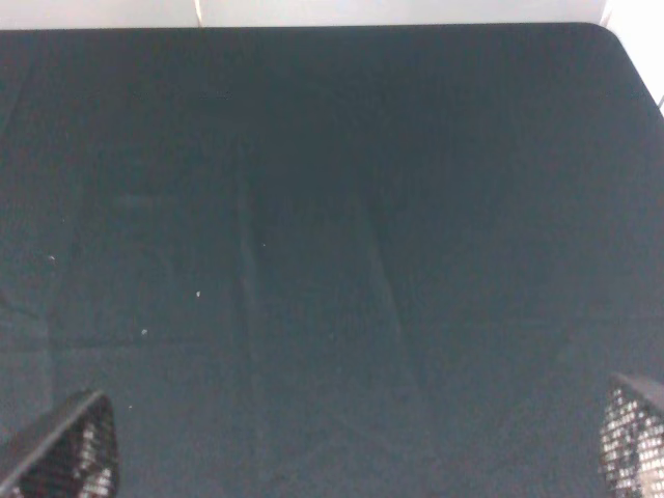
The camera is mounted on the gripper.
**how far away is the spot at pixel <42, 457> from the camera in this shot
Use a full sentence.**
Measured from the camera, the spot at pixel <42, 457> is 81mm away.

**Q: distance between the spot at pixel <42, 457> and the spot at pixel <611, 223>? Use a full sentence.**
The direct distance between the spot at pixel <42, 457> and the spot at pixel <611, 223> works out to 462mm.

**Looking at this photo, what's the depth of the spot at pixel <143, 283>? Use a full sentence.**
The spot at pixel <143, 283> has a depth from the camera of 428mm.

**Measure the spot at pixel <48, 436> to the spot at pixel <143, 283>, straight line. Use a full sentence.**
Taking depth into account, the spot at pixel <48, 436> and the spot at pixel <143, 283> are 355mm apart.

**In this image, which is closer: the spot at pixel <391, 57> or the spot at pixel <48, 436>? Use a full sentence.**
Looking at the spot at pixel <391, 57> and the spot at pixel <48, 436>, the camera sits closer to the spot at pixel <48, 436>.

